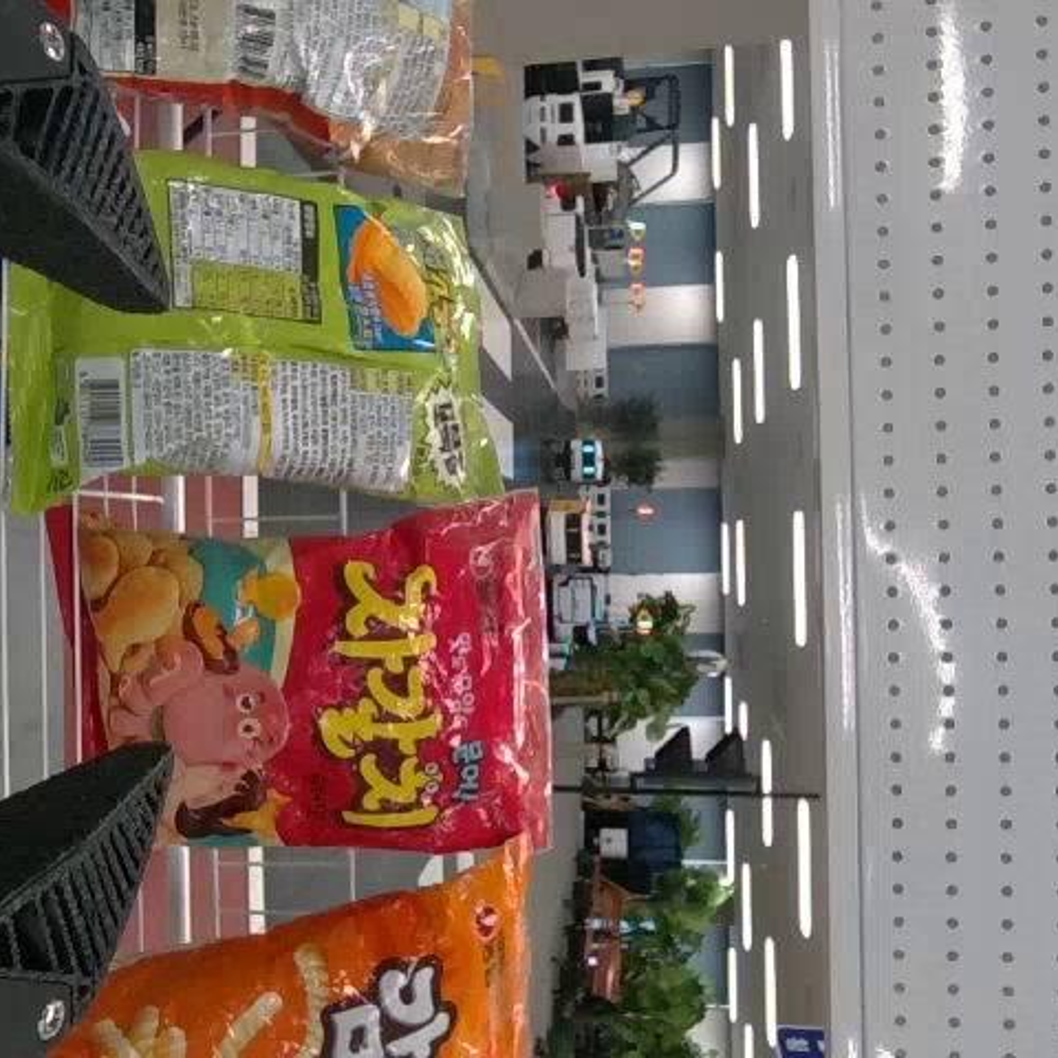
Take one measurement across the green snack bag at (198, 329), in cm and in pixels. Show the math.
Actual span ≈ 22.0 cm
Edges: (12, 334), (479, 322)
Apparent span = √((479 − 12)² + (334 − 322)²) = 467 px
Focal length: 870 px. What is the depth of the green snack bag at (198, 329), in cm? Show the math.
Distance = focal length × actual span / apparent span = 870 × 22.0 / 467 = 41.0 cm
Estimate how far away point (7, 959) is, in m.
0.092
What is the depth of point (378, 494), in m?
0.428
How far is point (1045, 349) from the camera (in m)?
0.417
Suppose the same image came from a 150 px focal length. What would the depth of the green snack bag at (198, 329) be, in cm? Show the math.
Distance = focal length × actual span / apparent span = 150 × 22.0 / 467 = 7.1 cm
